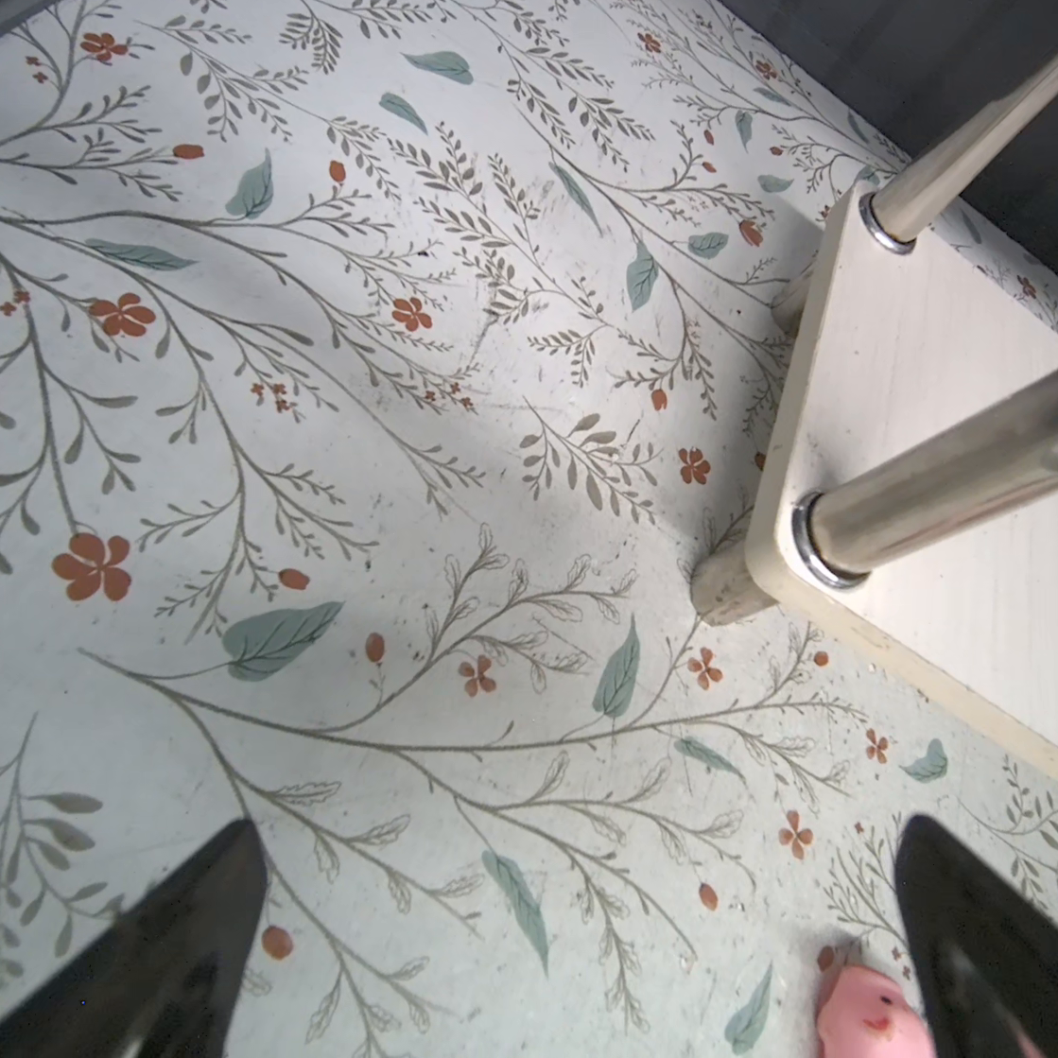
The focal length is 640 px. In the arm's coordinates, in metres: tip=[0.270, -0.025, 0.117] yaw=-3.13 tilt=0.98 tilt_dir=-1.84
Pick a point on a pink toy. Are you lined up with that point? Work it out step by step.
Pink toy: pixel (858, 1016)
Where the gripper would land if lowered vertically: (428, 847)
Offset right in the picture ≈ 0.132 m
Offset up in the picture ≈ -0.046 m
Picture right, in the arm's axes = (cos(yaw), sin(yaw)) = (cos(-3.13), sin(-3.13)) = (-1.000, -0.012)
Picture up, in the arm's axes = (-sin(yaw), cos(yaw)) = (0.012, -1.000)
Move = offset right × picture right + offset up × picture up = 0.132 × (-1.000, -0.012) + (-0.046) × (0.012, -1.000) = (-0.133, 0.044) m
Goal = tip + move = (0.270, -0.025) + (-0.133, 0.044) = (0.137, 0.019) m
Distance to move = √((-0.133)² + 0.044²) = 0.140 m
Lined up (within 0.02 m)? 0.140 ≥ 0.02, so no
